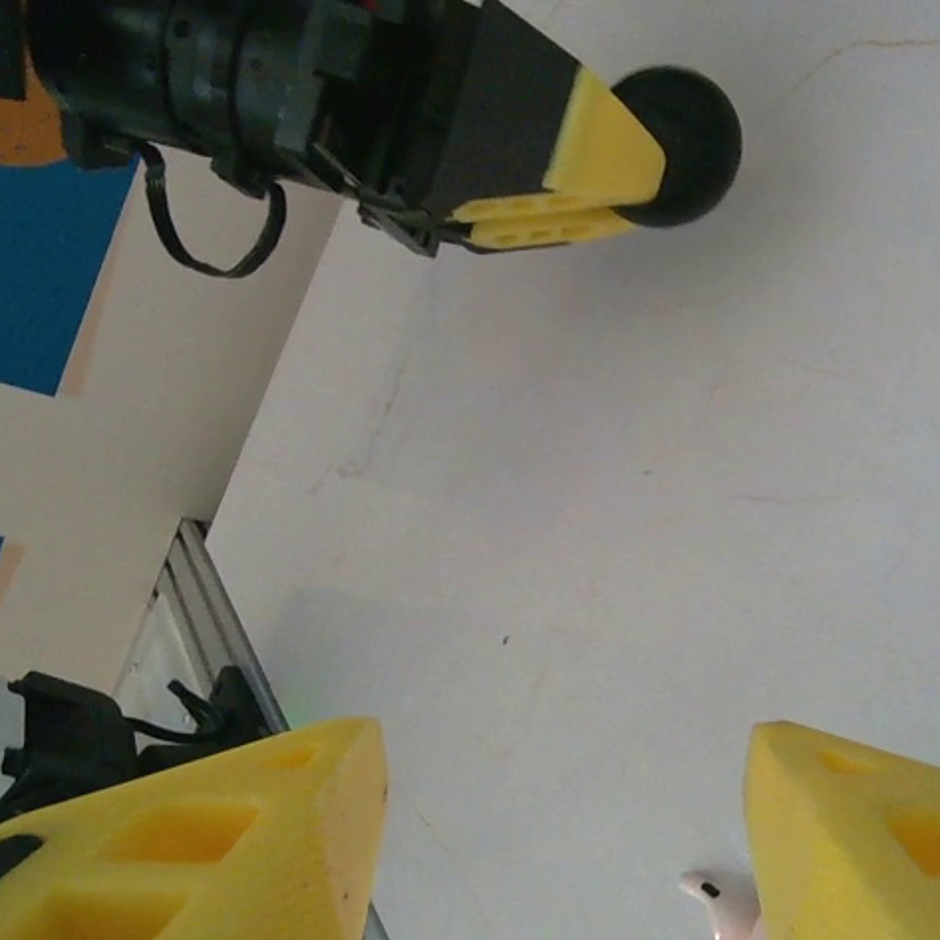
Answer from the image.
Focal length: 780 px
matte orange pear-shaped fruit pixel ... not in frame
